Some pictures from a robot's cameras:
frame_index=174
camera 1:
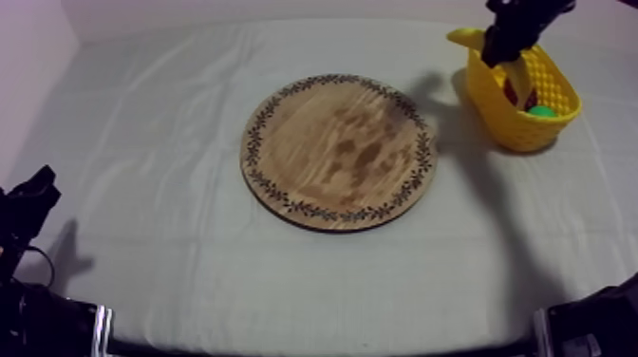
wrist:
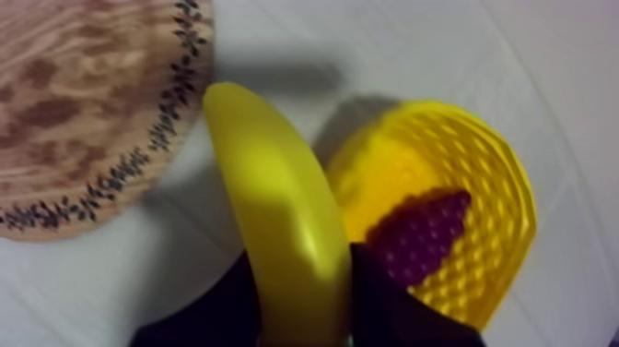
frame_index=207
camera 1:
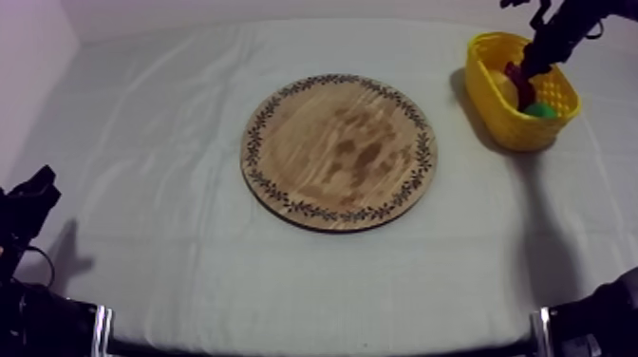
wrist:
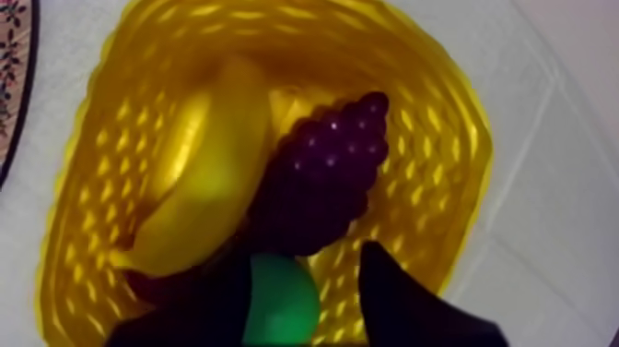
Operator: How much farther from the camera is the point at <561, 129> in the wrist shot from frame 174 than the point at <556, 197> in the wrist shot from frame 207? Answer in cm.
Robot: 7.2 centimetres
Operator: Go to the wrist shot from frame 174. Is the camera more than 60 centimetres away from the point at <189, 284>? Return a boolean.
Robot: false
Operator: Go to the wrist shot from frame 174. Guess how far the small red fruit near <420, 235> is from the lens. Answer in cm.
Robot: 28.0 centimetres
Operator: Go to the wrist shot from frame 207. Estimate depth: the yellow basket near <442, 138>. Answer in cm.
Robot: 19.3 centimetres
